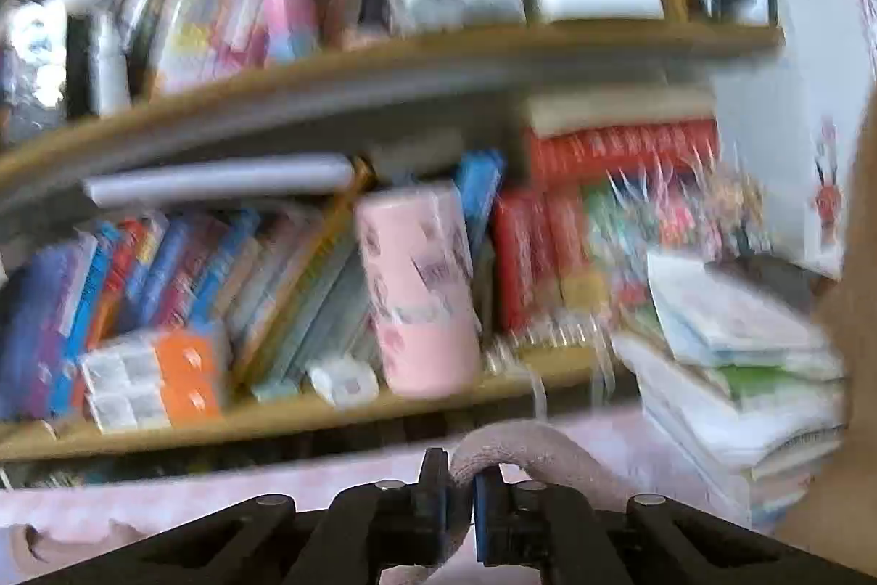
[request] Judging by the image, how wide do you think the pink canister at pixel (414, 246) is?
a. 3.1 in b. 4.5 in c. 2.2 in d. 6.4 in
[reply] a
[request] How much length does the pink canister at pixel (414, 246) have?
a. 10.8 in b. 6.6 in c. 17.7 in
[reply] b
